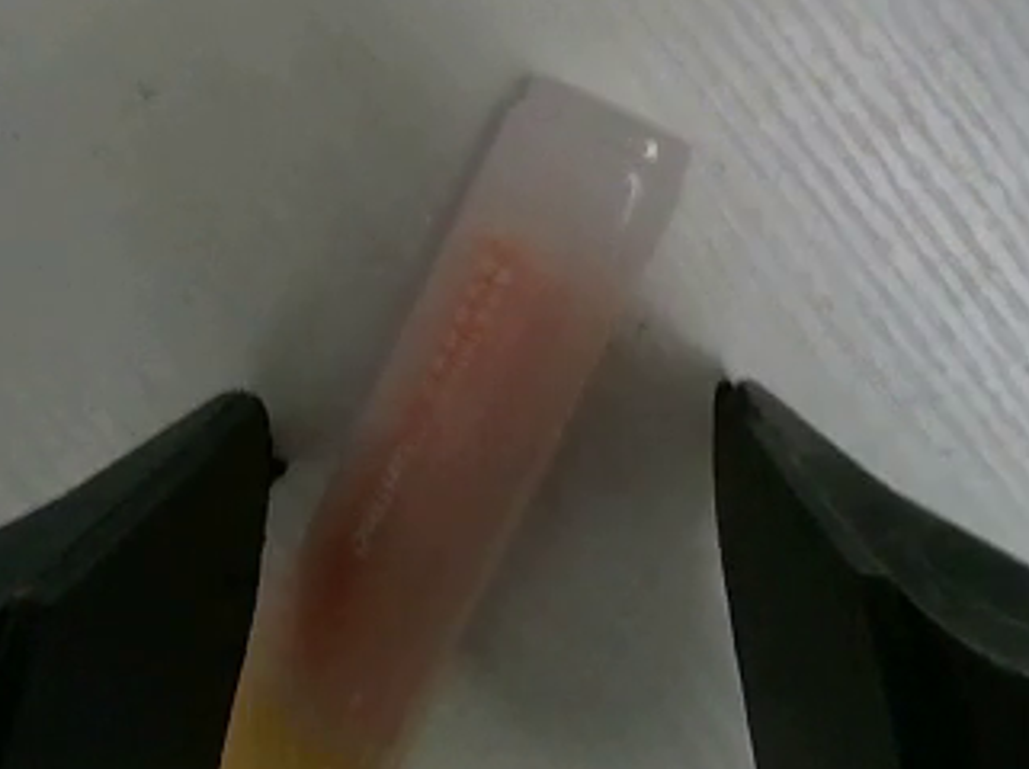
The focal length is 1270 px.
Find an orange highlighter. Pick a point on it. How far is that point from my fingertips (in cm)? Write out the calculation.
Where the fingertips would meet: at (490, 413), depth ~ 14.9 cm
Orange highlighter: at (562, 222), depth ~ 14.7 cm
Ahead = object depth - fingertip depth = 14.7 - 14.9 = -0.2 cm
Right of the fingertips ~ 0.8 cm
Down from the fingertips ~ -2.2 cm
Straight-line distance = sqrt(ahead**2 + right**2 + down**2) = sqrt((-0.2)**2 + 0.8**2 + (-2.2)**2) = 2.3 cm
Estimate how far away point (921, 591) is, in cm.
8.3
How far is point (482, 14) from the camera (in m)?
0.144
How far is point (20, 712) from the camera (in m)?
0.076
